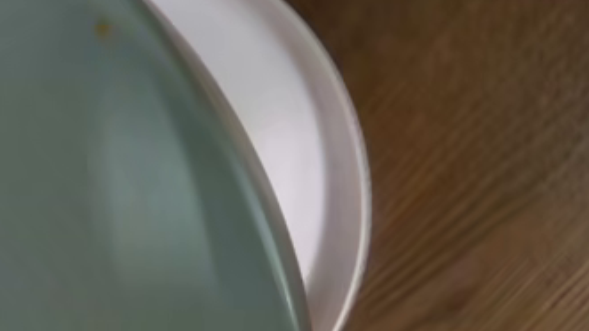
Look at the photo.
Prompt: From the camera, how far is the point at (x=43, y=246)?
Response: 12.9 cm.

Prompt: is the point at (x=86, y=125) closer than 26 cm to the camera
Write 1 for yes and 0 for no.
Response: 1

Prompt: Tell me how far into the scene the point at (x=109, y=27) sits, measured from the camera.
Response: 11.7 cm.

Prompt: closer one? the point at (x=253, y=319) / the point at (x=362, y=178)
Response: The point at (x=253, y=319).

